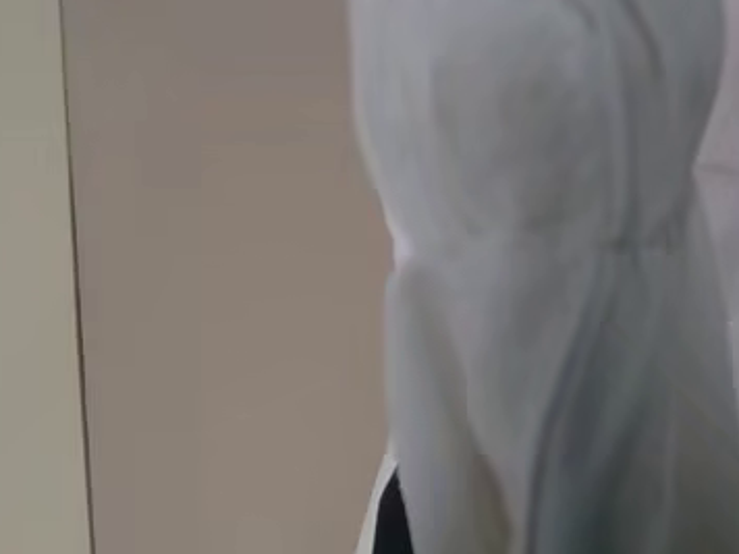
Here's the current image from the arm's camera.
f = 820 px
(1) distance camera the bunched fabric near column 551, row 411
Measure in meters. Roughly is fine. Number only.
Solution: 0.08
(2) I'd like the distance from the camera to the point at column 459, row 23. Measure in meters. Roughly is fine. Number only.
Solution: 0.08
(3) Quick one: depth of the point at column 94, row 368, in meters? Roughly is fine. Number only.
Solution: 0.27
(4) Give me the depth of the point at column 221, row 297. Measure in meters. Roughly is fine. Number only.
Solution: 0.25
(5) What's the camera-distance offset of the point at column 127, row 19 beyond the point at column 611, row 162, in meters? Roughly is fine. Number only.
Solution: 0.24
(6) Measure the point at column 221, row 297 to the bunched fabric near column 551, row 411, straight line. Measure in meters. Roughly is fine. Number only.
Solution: 0.19
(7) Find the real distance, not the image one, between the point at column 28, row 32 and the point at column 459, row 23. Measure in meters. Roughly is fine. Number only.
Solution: 0.31
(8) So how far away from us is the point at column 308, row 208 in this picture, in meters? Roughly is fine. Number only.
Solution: 0.25
